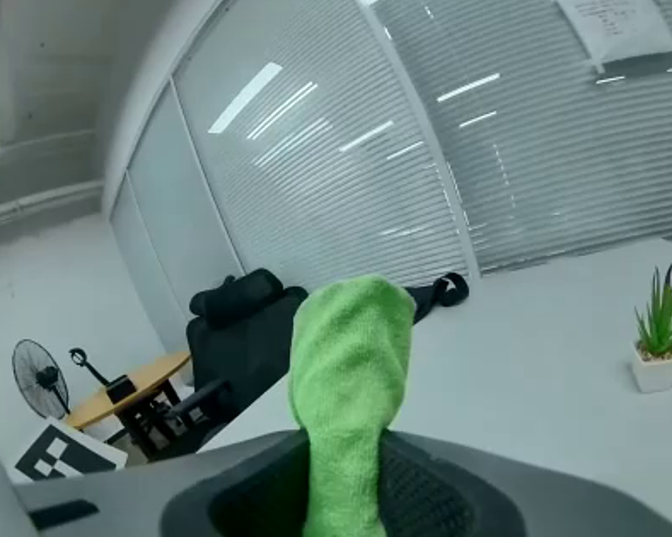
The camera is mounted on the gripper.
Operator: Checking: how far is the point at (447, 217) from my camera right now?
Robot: 77.9 centimeters
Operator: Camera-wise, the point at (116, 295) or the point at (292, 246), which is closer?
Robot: The point at (292, 246)
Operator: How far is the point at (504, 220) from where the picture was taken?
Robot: 69.6 centimeters
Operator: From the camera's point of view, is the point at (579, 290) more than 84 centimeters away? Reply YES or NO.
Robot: NO
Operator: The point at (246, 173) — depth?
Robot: 116.2 centimeters
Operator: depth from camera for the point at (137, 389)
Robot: 106.8 centimeters
